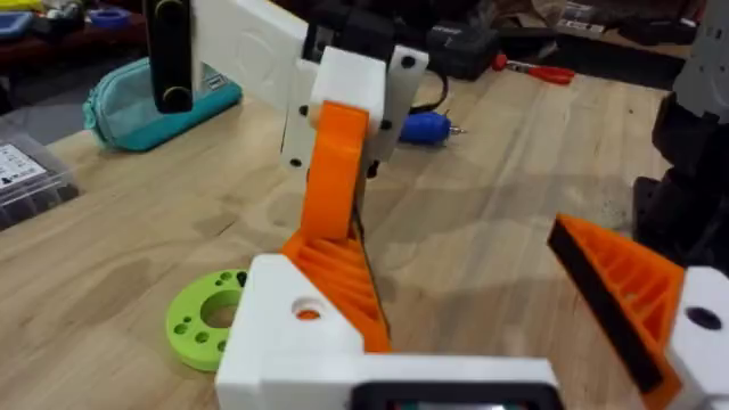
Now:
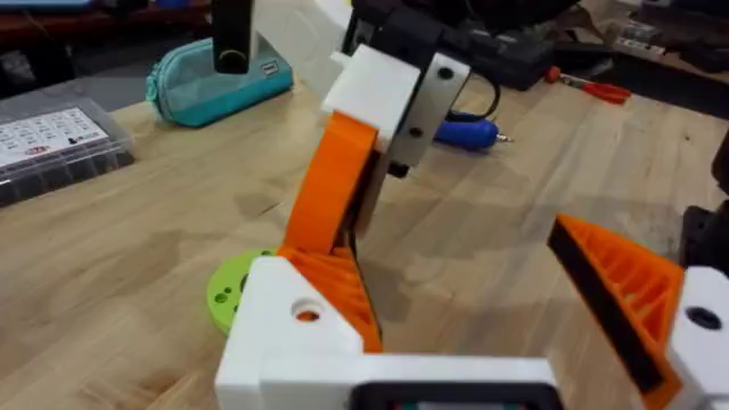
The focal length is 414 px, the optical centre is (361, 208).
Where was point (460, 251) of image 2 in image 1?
[424, 247]
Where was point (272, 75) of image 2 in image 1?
[219, 89]
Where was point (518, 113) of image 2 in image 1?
[469, 103]
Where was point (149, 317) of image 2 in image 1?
[107, 357]
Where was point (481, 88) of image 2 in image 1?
[431, 81]
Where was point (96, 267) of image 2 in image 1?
[44, 311]
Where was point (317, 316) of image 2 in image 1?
moved
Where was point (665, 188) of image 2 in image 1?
[614, 162]
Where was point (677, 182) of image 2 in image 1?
[624, 155]
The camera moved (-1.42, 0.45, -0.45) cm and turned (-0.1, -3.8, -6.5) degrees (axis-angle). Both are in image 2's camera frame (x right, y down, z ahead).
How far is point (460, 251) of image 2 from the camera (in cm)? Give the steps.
Match in image 1: (424, 247)
Lens distortion: small
With the camera's turn undone = (424, 247) rotated by (0.1, 3.8, 6.5) degrees = (447, 255)
Parallax in x = 447 − 460 = -13 px
Pixels from centre = 447 − 361 = 86 px
Depth = (focal length × move right − pixels from centre × move ahead) / parallax = (414 × (-1.42) − 86 × (-0.45)) / (-13) = (-587.88 − (-38.7)) / (-13) = -549.18 / (-13) = 42.2 cm
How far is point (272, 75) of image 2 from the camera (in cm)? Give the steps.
Match in image 1: (219, 89)
Lens distortion: small
With the camera's turn undone = (219, 89) rotated by (0.1, 3.8, 6.5) degrees = (263, 77)
Parallax in x = 263 − 272 = -9 px, too small to triangulate
Estimated depth ≈ 66.0 cm
